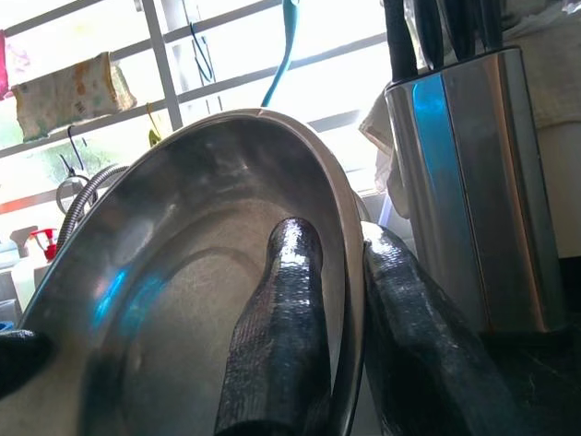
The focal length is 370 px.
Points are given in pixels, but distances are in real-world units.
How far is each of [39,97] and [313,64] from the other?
510 mm

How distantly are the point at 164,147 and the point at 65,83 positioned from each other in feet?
2.043

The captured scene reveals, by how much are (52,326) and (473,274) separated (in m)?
0.305

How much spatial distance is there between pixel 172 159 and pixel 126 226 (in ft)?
0.164

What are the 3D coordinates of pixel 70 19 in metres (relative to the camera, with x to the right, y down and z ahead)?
(-0.404, -0.365, 0.673)

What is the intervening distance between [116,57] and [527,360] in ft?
2.417

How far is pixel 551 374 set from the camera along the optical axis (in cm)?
26.7

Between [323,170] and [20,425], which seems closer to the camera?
[323,170]

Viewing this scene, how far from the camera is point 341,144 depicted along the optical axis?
605 mm

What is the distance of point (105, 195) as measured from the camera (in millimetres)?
205

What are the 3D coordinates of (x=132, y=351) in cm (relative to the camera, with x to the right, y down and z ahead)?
(-8.1, 6.9, 18.9)

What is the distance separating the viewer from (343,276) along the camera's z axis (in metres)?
0.088

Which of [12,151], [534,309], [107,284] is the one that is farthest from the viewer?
[12,151]

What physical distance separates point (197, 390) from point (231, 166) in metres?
0.100

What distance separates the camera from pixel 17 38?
0.692m

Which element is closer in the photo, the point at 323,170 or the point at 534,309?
the point at 323,170

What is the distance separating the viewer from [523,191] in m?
0.291

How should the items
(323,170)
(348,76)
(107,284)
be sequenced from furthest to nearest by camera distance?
(348,76)
(107,284)
(323,170)

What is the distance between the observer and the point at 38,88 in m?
0.677

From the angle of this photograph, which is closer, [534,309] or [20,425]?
[20,425]

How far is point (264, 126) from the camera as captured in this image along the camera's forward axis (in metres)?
0.146

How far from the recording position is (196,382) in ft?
0.496

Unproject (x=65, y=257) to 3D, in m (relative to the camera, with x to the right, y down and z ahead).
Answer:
(-0.125, 0.022, 0.203)
